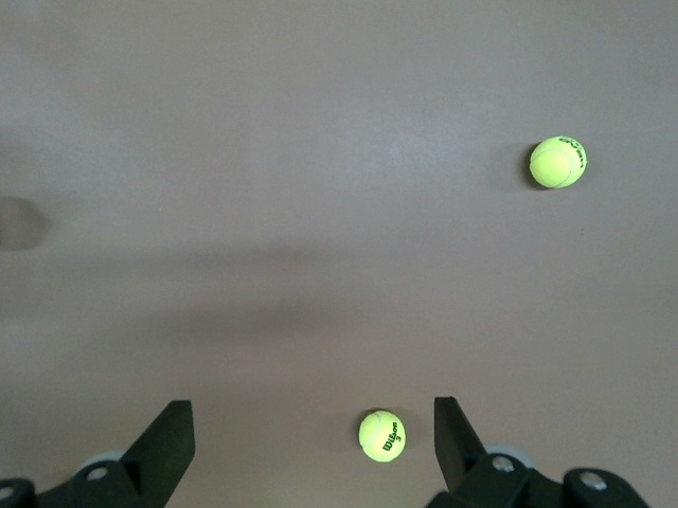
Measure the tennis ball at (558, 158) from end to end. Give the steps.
Physical span ≈ 6.5 cm
Edges: (558, 137), (558, 187)
Span in pixels = 187 - 137 = 50 px
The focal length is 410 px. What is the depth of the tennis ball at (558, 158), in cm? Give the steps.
Depth = focal length * physical span / span in pixels = 410 * 6.5 / 50 = 53.3 cm
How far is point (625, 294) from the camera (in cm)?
59.5
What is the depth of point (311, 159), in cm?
56.6
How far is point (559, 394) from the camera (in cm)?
62.0
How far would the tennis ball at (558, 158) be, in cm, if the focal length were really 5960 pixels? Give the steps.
Depth = focal length * physical span / span in pixels = 5960 * 6.5 / 50 = 774.8 cm
